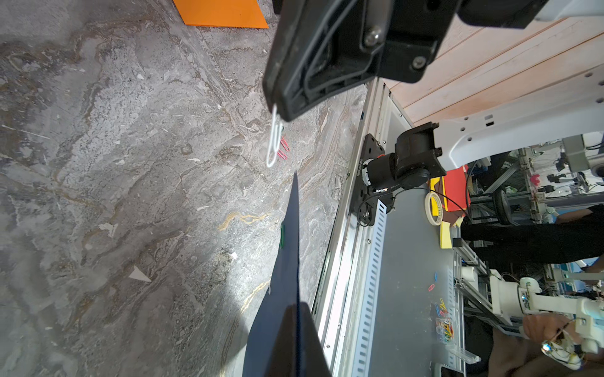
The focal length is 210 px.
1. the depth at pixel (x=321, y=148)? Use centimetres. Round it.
40 centimetres
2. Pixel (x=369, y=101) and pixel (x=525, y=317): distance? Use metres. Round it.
0.78 metres
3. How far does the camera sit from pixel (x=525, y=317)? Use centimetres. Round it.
65 centimetres
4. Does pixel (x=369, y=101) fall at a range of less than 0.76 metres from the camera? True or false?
True
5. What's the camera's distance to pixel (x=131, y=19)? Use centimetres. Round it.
24 centimetres
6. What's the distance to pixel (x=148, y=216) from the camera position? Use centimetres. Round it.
21 centimetres
